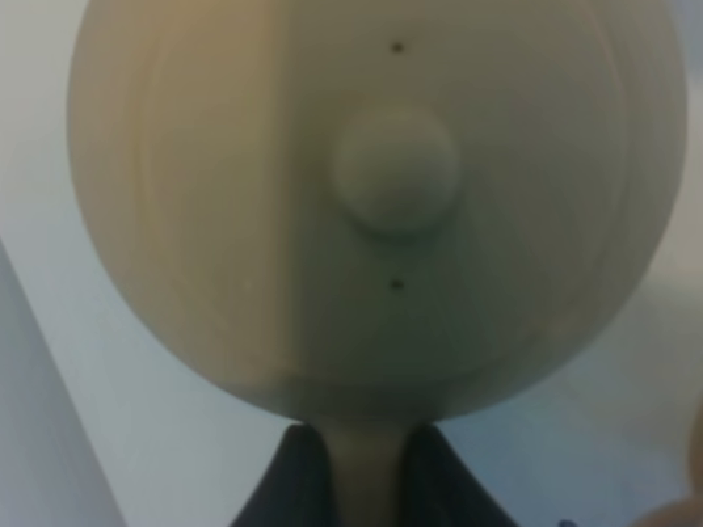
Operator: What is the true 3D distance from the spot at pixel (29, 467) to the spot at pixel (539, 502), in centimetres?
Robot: 20.2 centimetres
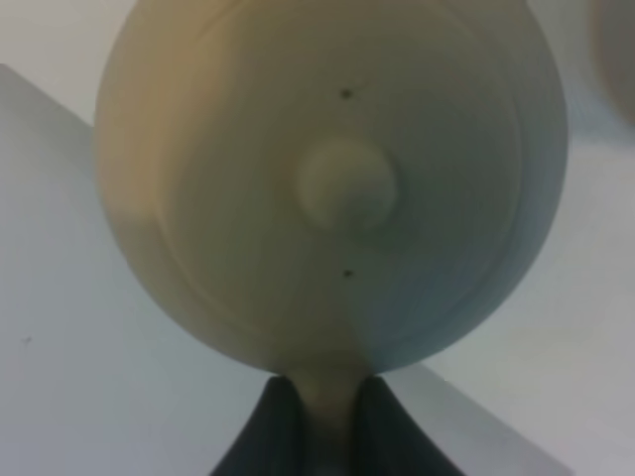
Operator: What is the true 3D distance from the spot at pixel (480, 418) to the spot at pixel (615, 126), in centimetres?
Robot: 18.7 centimetres
